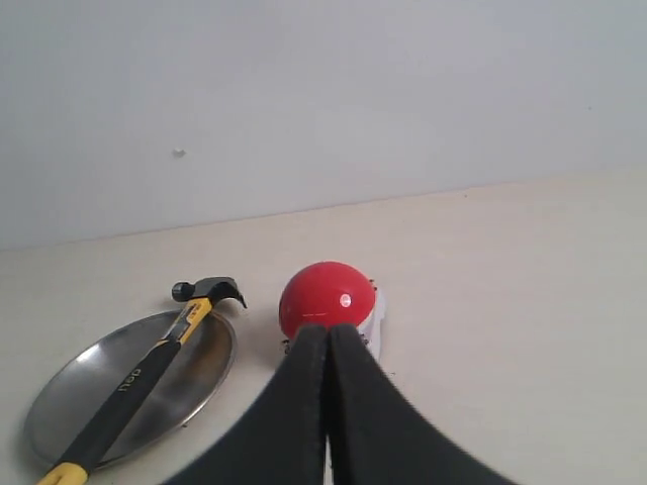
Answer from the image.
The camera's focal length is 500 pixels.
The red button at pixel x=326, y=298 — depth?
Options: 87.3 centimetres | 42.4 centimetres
42.4 centimetres
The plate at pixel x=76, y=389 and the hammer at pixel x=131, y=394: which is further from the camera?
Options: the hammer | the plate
the plate
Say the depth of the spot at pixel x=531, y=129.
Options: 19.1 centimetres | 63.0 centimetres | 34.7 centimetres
63.0 centimetres
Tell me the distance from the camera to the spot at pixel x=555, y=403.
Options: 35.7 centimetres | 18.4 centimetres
35.7 centimetres
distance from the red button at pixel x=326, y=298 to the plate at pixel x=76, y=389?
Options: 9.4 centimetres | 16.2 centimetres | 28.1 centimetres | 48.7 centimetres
28.1 centimetres
